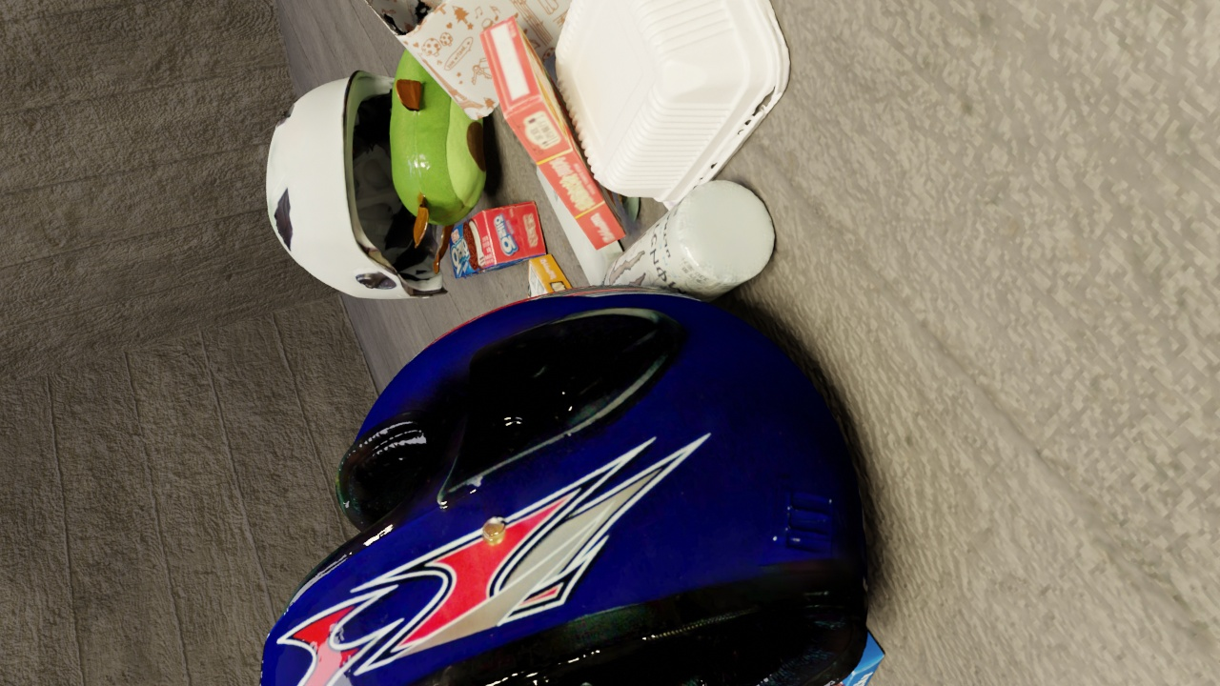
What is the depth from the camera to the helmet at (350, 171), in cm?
90.7
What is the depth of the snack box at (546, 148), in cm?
56.5
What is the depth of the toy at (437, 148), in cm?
85.4
